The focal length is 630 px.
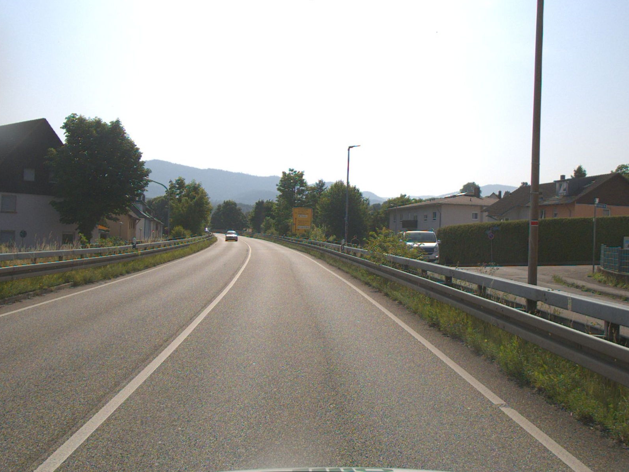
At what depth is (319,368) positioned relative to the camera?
7.12 m

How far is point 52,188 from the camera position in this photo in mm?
55832

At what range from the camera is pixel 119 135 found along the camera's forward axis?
56743 mm

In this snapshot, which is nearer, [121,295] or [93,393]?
[93,393]

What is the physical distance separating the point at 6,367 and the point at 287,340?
364cm

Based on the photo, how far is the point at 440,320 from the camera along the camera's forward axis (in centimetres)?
1033

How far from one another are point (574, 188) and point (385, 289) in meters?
55.9

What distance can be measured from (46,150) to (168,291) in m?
47.8

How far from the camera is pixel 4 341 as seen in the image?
8.83 m

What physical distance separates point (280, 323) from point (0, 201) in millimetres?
52197

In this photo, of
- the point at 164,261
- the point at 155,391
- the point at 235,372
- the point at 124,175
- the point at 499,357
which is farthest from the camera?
the point at 124,175

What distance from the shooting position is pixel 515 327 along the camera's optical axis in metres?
7.58

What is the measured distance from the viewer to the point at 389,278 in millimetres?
16565

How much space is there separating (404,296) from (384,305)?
472mm

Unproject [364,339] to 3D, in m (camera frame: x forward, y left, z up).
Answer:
(9.16, -0.72, -1.42)

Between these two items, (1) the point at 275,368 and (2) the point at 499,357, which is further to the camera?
(2) the point at 499,357

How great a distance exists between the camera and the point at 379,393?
20.1ft

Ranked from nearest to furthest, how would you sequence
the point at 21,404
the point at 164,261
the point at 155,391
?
1. the point at 21,404
2. the point at 155,391
3. the point at 164,261

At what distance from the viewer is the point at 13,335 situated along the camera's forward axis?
935 cm

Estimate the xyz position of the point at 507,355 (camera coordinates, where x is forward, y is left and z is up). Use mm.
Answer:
(7115, -2156, -1274)

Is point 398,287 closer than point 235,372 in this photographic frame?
No

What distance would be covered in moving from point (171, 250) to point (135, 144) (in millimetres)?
26187

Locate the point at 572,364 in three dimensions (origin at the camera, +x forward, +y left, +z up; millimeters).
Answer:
(6429, -2602, -1228)
